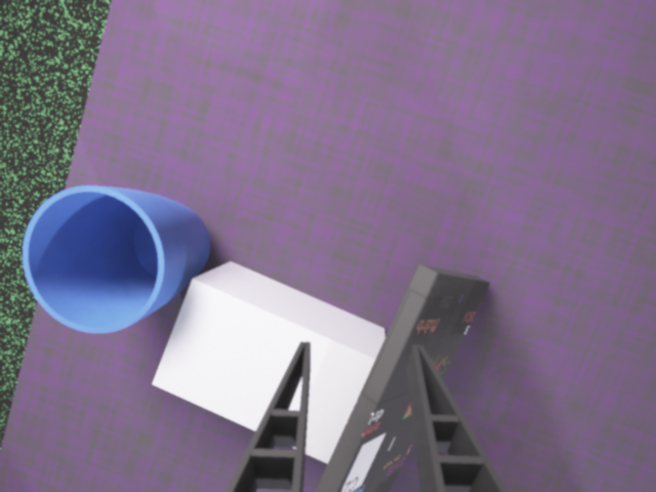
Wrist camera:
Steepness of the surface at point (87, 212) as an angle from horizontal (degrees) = 86
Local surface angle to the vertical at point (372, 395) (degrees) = 59
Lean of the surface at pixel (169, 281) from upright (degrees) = 1
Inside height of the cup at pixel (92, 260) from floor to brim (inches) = 2.8
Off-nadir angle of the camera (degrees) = 8
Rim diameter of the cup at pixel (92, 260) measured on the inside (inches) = 2.3
